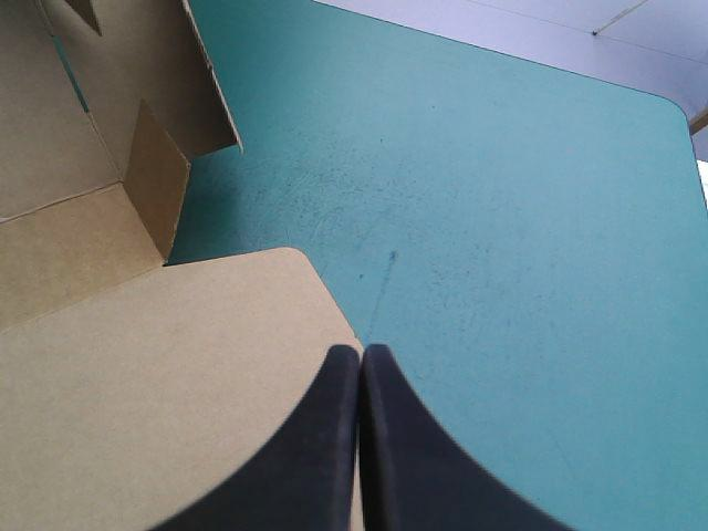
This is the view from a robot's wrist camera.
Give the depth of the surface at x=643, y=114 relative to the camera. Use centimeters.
66.9 centimeters or so.
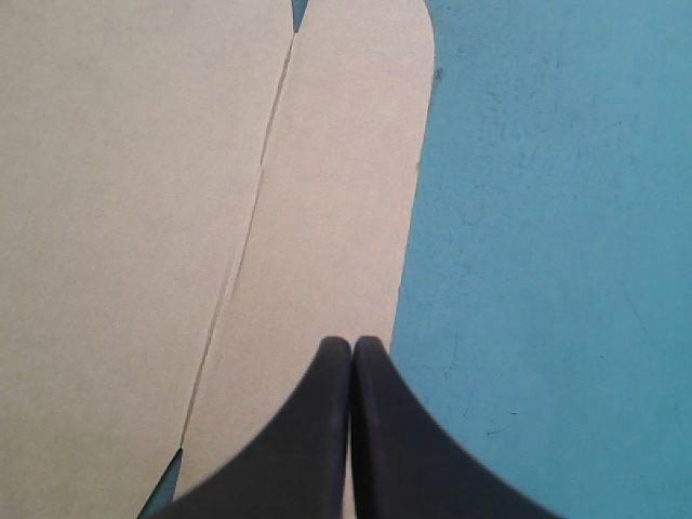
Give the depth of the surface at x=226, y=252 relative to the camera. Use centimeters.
31.9 centimeters or so.
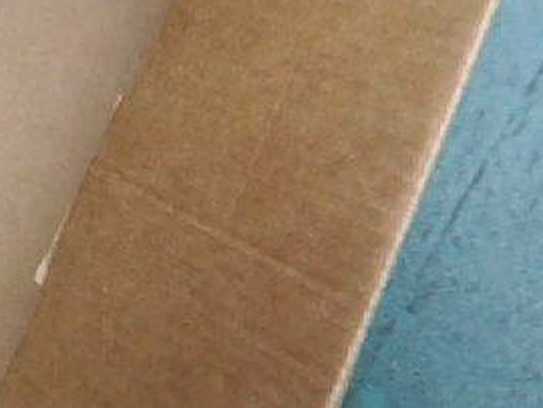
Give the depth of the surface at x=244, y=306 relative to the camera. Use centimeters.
23.2 centimeters or so.
